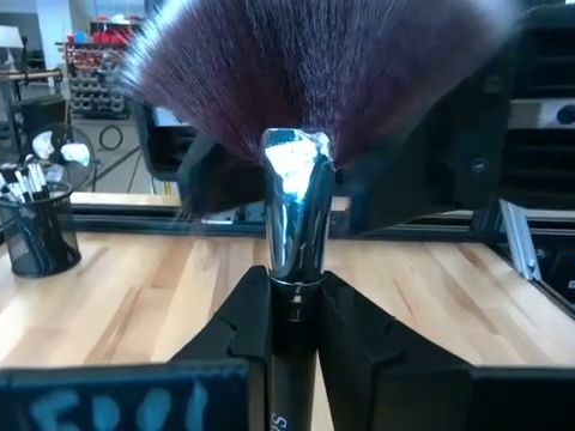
Question: The slim makeup brush at (297, 77) — depth? Report lengths in metres. A rough figure will do.
Answer: 0.09 m

Question: Where along the depth axis is the silver ferrule at (300, 174), counting from the camera? Report lengths in metres. A rough figure will do.
Answer: 0.09 m

Question: Please, the length of the silver ferrule at (300, 174)? Report lengths in metres. A rough figure will do.
Answer: 0.04 m

